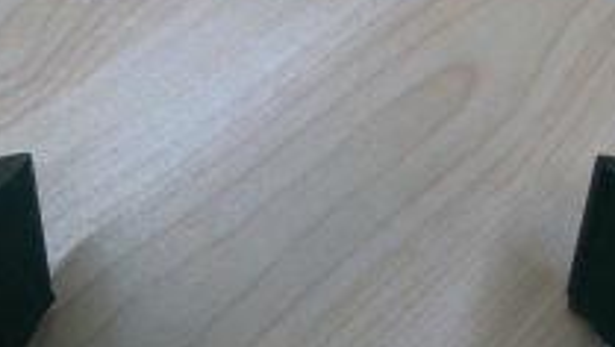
Point (486, 92) is how far from the camera (centimeters)?
11.7 centimeters.
How far does point (442, 280) lie from the point of view of this shot (centimeters)?
10.0 centimeters.
Depth of point (148, 83) from the viewer (centimeters)?
11.3 centimeters.
Find the depth of point (522, 48). (in centimeters)
12.2 centimeters.
